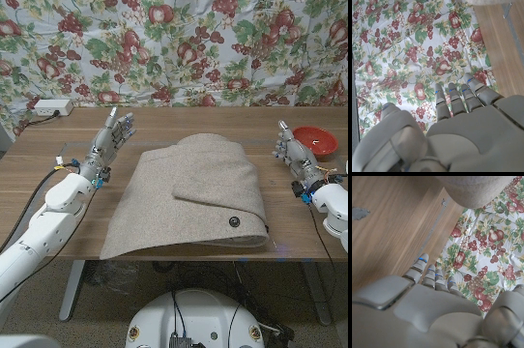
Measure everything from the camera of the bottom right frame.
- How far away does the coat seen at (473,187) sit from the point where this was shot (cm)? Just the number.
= 13.1
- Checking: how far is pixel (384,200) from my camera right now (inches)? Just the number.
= 6.7
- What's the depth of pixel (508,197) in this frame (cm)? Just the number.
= 56.5
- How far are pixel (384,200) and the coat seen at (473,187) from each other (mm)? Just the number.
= 124
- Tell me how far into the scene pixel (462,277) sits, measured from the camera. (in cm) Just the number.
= 57.7
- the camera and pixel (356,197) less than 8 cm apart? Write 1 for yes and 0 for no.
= 0
